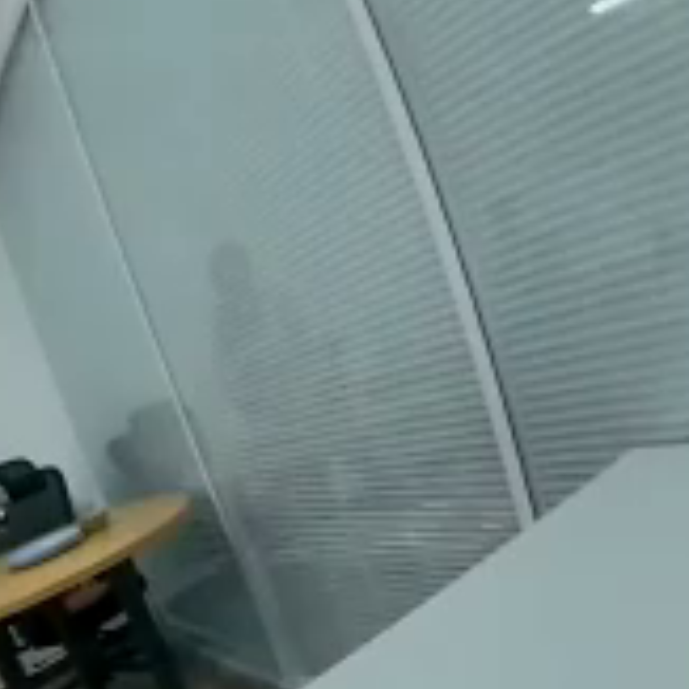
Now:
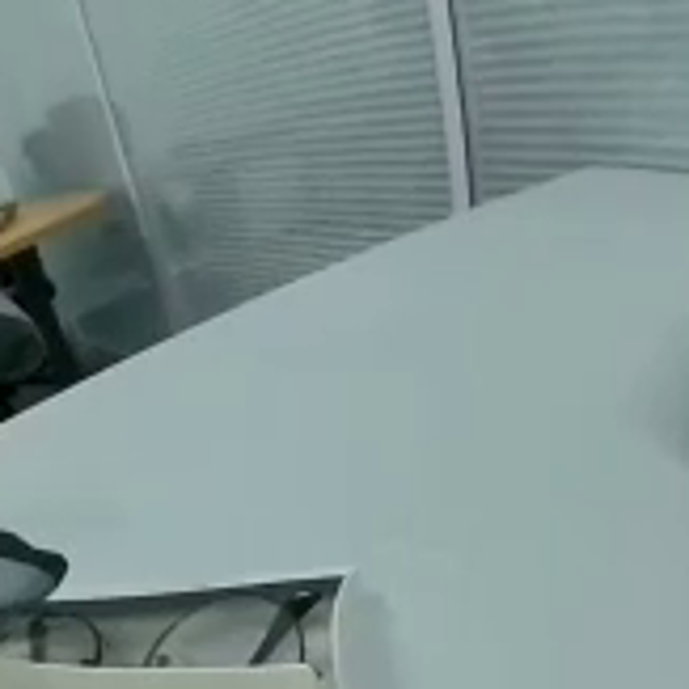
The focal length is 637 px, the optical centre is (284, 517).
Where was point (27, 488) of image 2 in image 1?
out of view
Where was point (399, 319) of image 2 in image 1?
[488, 668]
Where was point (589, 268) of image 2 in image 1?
[652, 583]
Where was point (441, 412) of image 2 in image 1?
out of view
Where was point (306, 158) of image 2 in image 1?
[369, 457]
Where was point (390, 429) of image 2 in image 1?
out of view
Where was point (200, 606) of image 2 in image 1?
out of view
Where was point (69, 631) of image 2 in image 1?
out of view
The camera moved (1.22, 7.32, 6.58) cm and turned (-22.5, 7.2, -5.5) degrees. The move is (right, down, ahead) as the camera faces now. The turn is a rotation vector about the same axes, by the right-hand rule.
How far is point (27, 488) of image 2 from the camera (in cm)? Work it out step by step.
In image 1: out of view, so can't triangulate
Depth ≈ 35.1 cm
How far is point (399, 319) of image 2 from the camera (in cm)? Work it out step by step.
In image 1: (488, 668)
Lens distortion: too large to triangulate
Depth ≈ 42.8 cm
